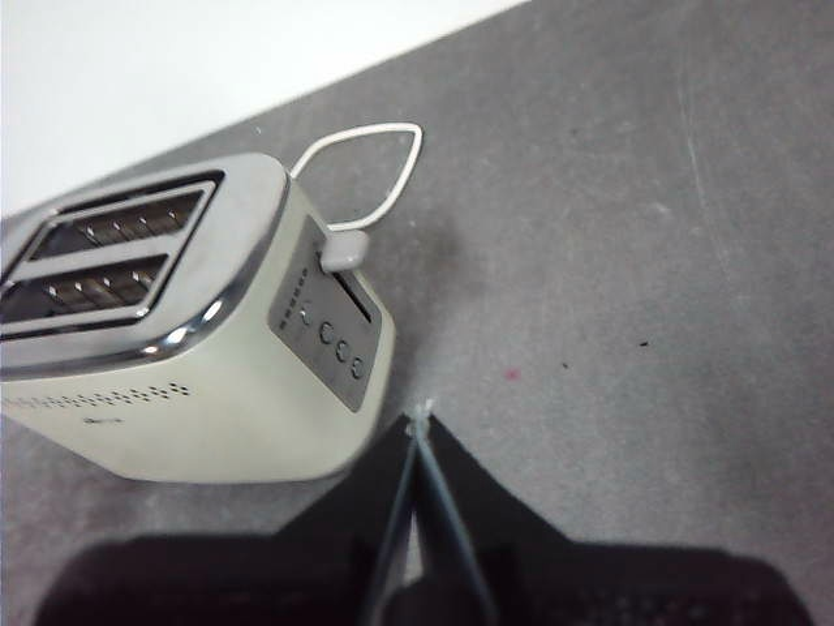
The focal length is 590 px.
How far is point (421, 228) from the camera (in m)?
0.54
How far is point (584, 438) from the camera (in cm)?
36.4
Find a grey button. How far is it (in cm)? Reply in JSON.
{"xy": [343, 351], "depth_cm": 36.9}
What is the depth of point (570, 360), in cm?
40.0
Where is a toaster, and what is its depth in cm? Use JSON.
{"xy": [184, 344], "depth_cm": 28.5}
